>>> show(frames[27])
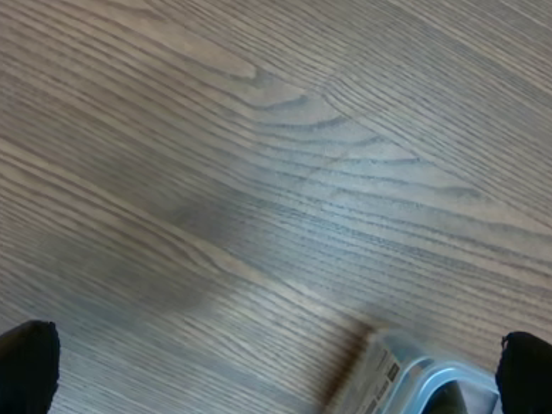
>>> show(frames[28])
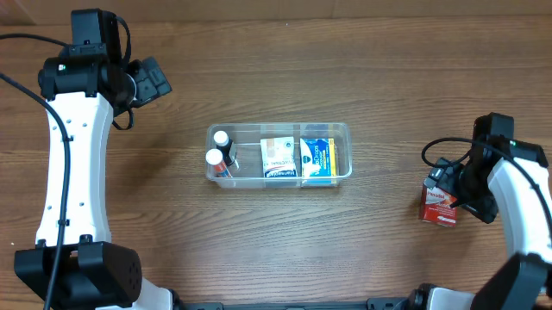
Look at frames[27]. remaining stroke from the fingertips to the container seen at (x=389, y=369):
144 millimeters
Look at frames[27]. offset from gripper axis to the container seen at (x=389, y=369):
right 73 millimeters; down 165 millimeters
